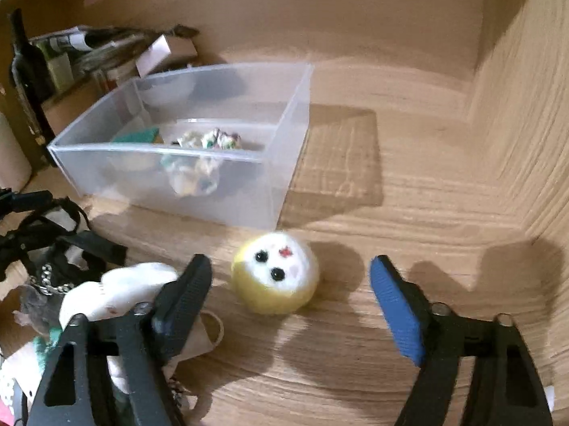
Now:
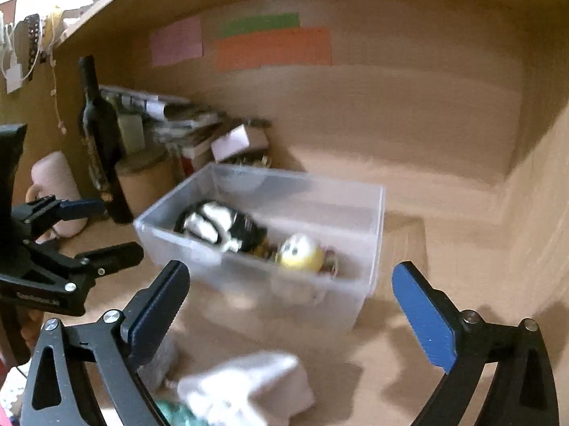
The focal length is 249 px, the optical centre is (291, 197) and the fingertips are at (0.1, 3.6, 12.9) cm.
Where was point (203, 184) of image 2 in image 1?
[128, 102]
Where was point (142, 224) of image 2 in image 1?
[56, 145]
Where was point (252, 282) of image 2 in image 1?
[150, 177]
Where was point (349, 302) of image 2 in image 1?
[252, 183]
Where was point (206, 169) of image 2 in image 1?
[128, 85]
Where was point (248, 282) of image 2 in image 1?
[148, 177]
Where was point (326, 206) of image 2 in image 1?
[261, 105]
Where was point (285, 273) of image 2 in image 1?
[170, 151]
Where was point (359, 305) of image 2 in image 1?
[266, 187]
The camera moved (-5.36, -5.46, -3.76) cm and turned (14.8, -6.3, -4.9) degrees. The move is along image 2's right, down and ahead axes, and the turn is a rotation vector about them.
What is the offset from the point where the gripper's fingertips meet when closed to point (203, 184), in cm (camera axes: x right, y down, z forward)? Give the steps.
Same point in image 1: (128, 102)
Lens distortion: too large to triangulate
Estimated depth ~ 34.5 cm
Right of the camera ~ -12.9 cm
Down from the camera ~ -1.9 cm
Offset = (right, down, depth) - fingertips = (-12.9, -1.9, 34.5) - (0.1, 3.6, 12.9) = (-13.0, -5.5, 21.6) cm
Between the fingers? no
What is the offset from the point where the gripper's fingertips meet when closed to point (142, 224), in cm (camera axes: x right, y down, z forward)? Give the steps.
Same point in image 1: (56, 145)
Lens distortion: too large to triangulate
Estimated depth ~ 23.7 cm
Right of the camera ~ -16.4 cm
Down from the camera ~ 3.1 cm
Offset = (right, down, depth) - fingertips = (-16.4, 3.1, 23.7) - (0.1, 3.6, 12.9) = (-16.5, -0.5, 10.8) cm
Between the fingers? no
